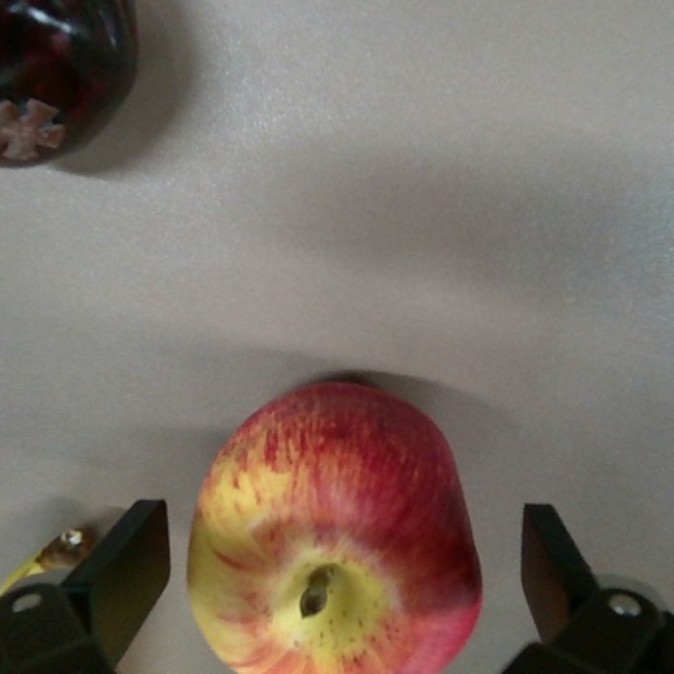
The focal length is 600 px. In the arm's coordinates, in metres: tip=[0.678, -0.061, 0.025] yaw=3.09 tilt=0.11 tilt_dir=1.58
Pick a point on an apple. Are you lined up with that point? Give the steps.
Apple: at (334, 564)
Spot straight below the gripper: (344, 535)
Error right in the image: about 0.000 m
Error up in the image: about 0.015 m (as if seen from straight overhead; perspective puts the point's pixel below the landing spot)
Image right, in the arm's axes = (cos(yaw), sin(yaw)) = (cos(3.09), sin(3.09)) = (-0.999, 0.052)
Image up, in the arm's axes = (-sin(yaw), cos(yaw)) = (-0.052, -0.999)
Move = error right * image right + error up * image up = 0.000 * (-0.999, 0.052) + 0.015 * (-0.052, -0.999) = (-0.001, -0.015) m
Target = tip + move = (0.678, -0.061) + (-0.001, -0.015) = (0.677, -0.076) m
Distance to move = sqrt((-0.001)^2 + (-0.015)^2) = 0.015 m
Lined up (within 0.02 m)? 0.015 < 0.02, so yes
